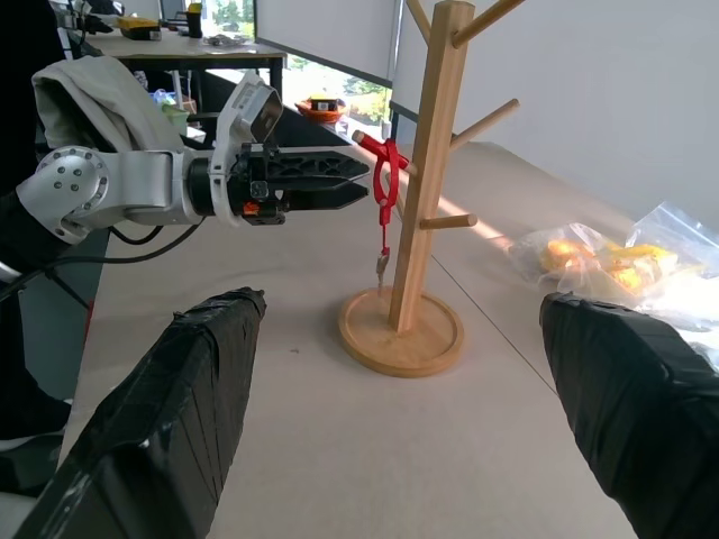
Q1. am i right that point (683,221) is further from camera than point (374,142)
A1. Yep.

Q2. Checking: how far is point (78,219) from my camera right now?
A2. 34.2 centimeters.

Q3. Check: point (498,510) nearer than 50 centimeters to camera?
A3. Yep.

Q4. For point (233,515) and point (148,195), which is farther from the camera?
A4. Point (148,195).

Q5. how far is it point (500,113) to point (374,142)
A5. 11.1 centimeters.

